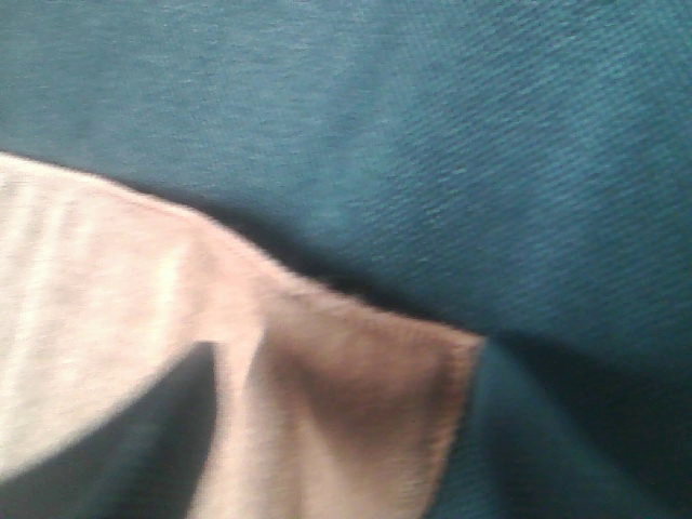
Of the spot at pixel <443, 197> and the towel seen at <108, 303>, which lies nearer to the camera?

Going with the spot at pixel <443, 197>.

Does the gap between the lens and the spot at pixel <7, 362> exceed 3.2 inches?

Yes

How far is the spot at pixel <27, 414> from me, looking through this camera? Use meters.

About 0.171 meters.

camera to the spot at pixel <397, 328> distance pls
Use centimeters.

Maybe 12.1 centimeters.

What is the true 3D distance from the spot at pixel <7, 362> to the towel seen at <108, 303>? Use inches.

1.8 inches

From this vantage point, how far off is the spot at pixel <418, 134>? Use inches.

Roughly 4.6 inches from the viewpoint.

